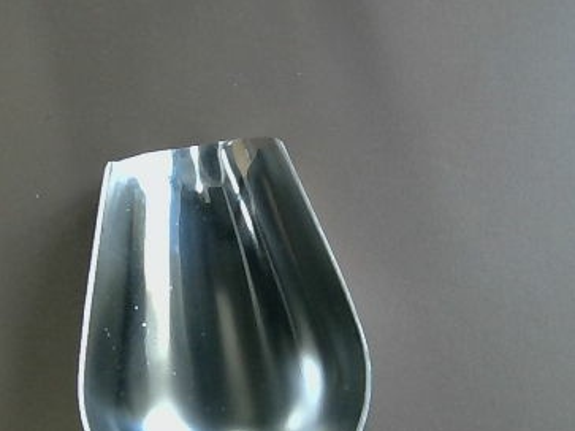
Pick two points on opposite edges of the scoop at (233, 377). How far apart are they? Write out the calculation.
Actual size ≈ 9.7 cm
Opposite edges: (79, 377), (368, 377)
Size in the image = 368 − 79 = 289 px
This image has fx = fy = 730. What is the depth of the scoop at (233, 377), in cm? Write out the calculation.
Distance from the camera = focal length × actual size ÷ size in the image = 730 × 9.7 ÷ 289 = 24.5 cm
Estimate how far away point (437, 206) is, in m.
0.293
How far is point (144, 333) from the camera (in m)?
0.264
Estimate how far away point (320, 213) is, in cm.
29.5
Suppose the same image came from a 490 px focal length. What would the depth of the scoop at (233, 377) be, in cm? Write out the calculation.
Distance from the camera = focal length × actual size ÷ size in the image = 490 × 9.7 ÷ 289 = 16.4 cm
